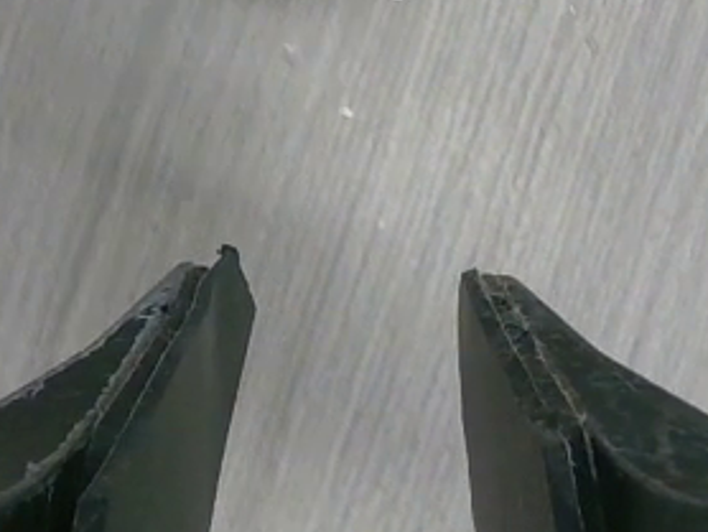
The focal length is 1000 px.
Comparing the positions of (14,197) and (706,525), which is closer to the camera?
(706,525)

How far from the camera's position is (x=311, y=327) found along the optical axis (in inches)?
10.88

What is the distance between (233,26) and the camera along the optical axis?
26.5cm

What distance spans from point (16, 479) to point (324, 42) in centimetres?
20.8

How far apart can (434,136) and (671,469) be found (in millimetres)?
204

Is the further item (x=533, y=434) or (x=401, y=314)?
(x=401, y=314)

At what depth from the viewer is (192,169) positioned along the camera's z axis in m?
0.268

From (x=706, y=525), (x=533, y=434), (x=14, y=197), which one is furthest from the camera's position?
(x=14, y=197)

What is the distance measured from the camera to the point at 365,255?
275mm

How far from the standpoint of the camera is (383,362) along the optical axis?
27.9 centimetres

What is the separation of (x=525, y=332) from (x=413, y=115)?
16.3 centimetres

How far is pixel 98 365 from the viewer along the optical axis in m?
0.104

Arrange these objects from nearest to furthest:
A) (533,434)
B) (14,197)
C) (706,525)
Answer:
(706,525) < (533,434) < (14,197)

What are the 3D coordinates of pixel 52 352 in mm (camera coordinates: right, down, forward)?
(-80, 23, 270)

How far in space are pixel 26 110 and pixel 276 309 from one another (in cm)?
8.5

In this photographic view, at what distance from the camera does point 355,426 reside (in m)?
0.281

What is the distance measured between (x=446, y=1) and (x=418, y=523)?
0.145 metres

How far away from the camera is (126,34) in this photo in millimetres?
262

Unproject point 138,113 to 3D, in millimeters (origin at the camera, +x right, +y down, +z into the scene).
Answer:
(-57, -41, 265)

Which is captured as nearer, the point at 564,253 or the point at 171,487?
the point at 171,487

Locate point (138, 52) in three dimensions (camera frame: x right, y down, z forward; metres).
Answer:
(-0.057, -0.057, 0.263)

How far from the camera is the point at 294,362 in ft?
0.909

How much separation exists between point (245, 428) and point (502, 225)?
9.0 centimetres
